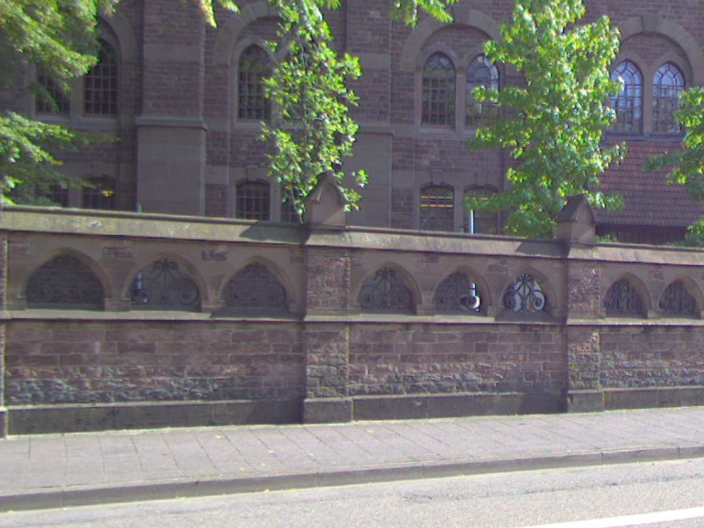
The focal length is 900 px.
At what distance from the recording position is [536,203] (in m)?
14.3

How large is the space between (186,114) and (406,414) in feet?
53.0

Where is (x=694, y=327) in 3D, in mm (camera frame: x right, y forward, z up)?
(4971, 12514, -878)

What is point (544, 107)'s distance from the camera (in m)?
13.5

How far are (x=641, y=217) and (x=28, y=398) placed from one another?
17044mm

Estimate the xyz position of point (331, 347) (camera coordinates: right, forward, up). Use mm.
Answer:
(-202, 10874, -946)

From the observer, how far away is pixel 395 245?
11.2m

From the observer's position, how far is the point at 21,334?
10.1 m

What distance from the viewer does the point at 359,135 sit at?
81.3 feet

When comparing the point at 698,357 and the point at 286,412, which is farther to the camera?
the point at 698,357

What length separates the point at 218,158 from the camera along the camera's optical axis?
25.5m

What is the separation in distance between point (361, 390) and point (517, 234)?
2926mm

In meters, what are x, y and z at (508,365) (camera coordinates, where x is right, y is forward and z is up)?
(2.03, 11.60, -1.27)

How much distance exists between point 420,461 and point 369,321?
2888 mm

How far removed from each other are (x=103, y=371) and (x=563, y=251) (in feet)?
18.7

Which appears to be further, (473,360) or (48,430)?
(473,360)

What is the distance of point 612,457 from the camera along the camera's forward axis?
8769 millimetres

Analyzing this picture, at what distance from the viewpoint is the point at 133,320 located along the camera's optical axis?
10374 mm

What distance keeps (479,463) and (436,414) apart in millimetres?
2260

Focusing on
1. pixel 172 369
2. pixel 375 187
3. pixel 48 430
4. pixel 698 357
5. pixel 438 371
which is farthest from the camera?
pixel 375 187

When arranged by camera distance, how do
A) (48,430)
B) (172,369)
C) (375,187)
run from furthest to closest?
(375,187) → (172,369) → (48,430)

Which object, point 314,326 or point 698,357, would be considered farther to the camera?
point 698,357

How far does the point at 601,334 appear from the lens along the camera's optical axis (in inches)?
475
